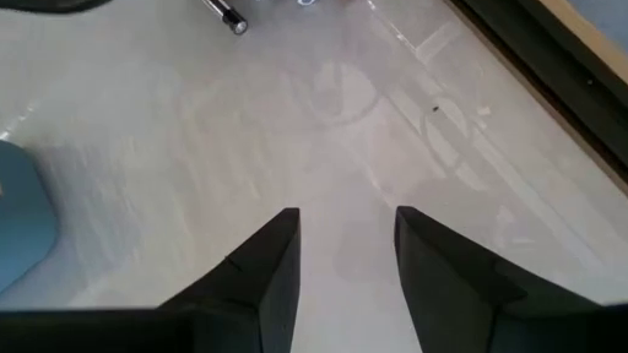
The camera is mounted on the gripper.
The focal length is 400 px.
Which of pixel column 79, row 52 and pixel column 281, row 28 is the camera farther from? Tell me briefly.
I think pixel column 79, row 52.
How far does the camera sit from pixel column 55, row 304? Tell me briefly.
255 mm, roughly.
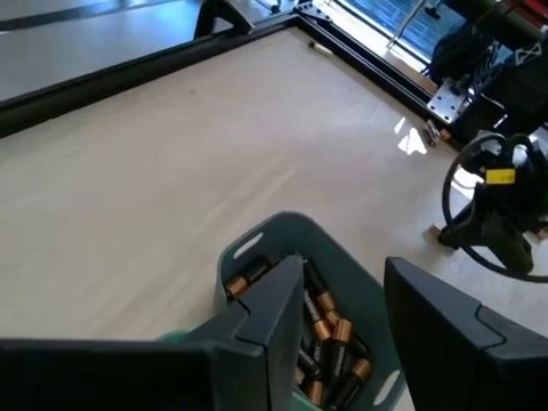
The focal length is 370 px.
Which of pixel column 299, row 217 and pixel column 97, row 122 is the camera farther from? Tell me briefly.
I think pixel column 97, row 122.
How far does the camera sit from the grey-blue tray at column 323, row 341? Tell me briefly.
294 mm, roughly.
